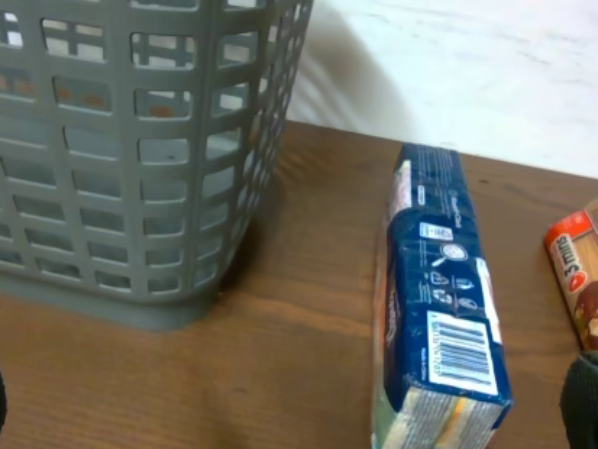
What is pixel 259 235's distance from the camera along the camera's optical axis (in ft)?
1.330

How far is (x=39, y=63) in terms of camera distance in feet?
0.596

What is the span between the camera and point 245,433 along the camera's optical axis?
0.257 meters

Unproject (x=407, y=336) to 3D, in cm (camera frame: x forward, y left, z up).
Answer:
(23.8, -5.4, -5.6)

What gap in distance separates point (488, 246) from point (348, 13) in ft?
1.022

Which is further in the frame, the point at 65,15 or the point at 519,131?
the point at 519,131

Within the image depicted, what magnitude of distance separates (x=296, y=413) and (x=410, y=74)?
0.442 meters

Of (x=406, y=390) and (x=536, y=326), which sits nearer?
(x=406, y=390)

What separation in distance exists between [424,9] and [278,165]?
0.244 m

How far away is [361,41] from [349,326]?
1.222ft

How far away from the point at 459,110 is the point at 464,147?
0.161 feet

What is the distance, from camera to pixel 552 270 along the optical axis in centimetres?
42.5

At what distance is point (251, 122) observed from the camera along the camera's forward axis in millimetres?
231

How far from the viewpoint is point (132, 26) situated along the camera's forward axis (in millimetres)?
168

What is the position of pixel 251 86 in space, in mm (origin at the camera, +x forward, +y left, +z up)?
(217, 22, 64)

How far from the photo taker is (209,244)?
268 millimetres

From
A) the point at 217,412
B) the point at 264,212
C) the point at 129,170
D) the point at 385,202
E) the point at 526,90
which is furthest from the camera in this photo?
the point at 526,90

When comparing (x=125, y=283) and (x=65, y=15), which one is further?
(x=125, y=283)

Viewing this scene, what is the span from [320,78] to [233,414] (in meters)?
0.444

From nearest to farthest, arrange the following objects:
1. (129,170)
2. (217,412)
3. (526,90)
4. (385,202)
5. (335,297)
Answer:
1. (129,170)
2. (217,412)
3. (335,297)
4. (385,202)
5. (526,90)

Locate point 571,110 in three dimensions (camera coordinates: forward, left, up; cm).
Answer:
(56.8, -32.4, 13.6)

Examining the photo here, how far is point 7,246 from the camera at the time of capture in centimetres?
25.7

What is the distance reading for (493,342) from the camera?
238mm
